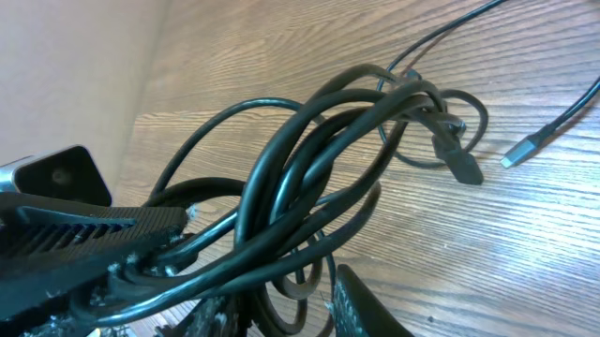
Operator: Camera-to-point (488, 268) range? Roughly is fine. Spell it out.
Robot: Nine inches.
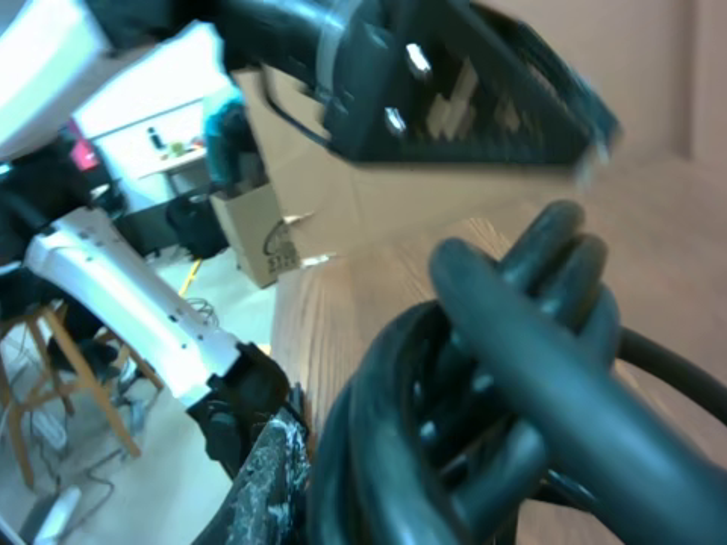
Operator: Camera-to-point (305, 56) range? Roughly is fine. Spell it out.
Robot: Nine inches.
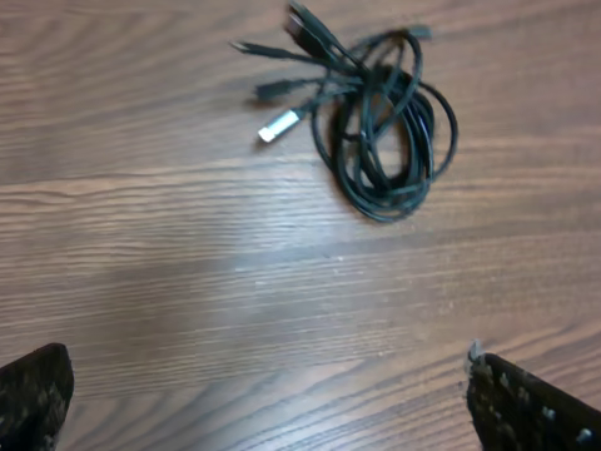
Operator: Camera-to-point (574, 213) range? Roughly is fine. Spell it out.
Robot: Fourteen inches.
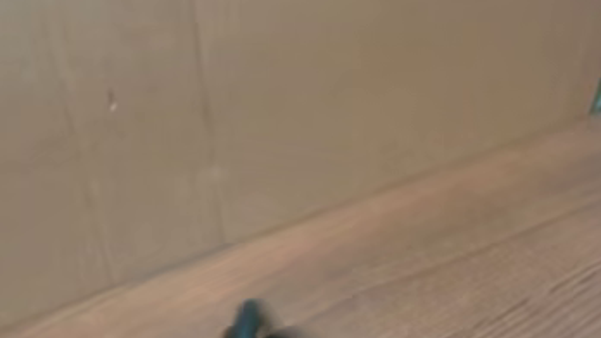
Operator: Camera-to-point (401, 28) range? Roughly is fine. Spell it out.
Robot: Twenty-eight inches.
